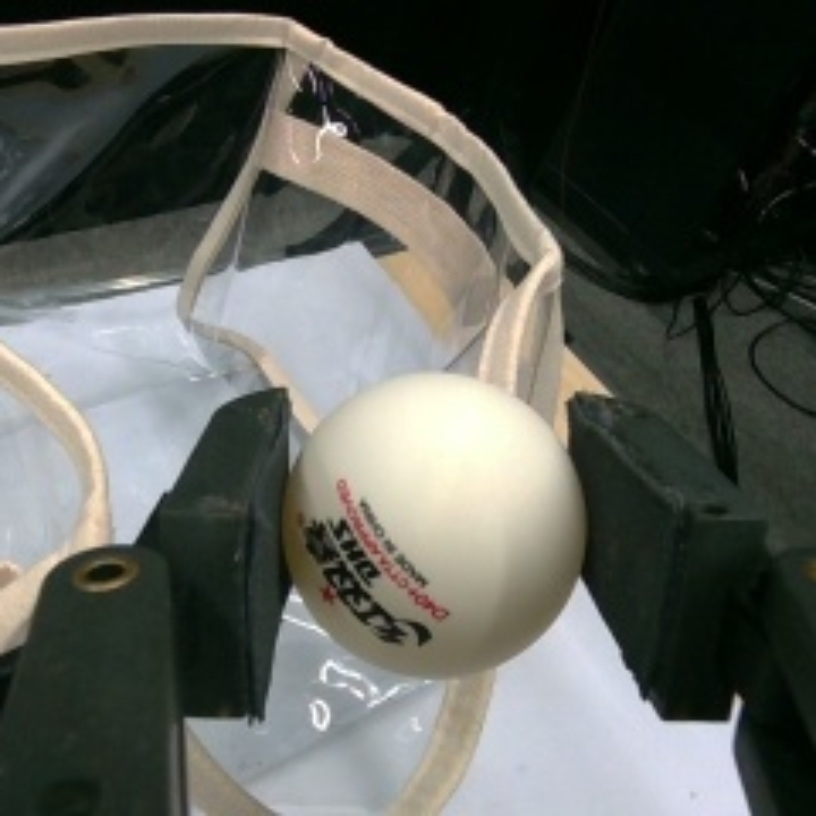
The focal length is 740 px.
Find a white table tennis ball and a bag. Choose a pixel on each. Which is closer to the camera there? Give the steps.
White table tennis ball: at (433, 491), depth ≈ 8.4 cm
Bag: at (22, 236), depth ≈ 28.5 cm
Comparison: 8.4 < 28.5
Closer: white table tennis ball
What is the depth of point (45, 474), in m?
0.352
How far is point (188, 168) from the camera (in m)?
0.311
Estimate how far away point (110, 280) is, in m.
0.341
